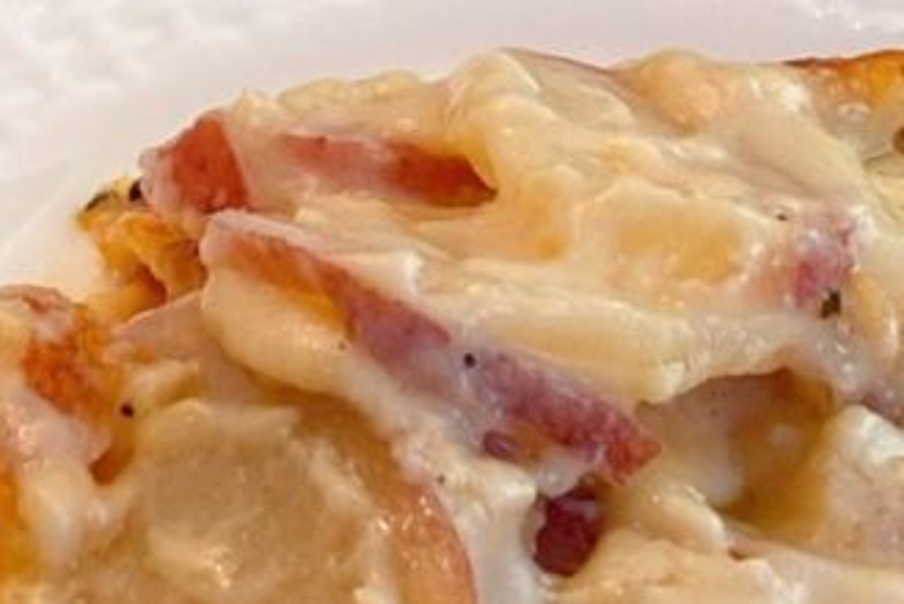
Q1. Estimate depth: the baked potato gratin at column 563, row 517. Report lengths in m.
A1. Approx. 0.428 m.

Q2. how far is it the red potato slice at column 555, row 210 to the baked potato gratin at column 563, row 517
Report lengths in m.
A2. Approx. 0.028 m.

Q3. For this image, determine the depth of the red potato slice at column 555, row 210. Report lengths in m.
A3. Approx. 0.438 m.

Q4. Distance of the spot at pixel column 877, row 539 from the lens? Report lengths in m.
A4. Approx. 0.430 m.

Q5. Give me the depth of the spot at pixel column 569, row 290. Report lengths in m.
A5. Approx. 0.429 m.

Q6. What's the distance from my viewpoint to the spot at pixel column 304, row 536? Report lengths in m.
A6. Approx. 0.423 m.

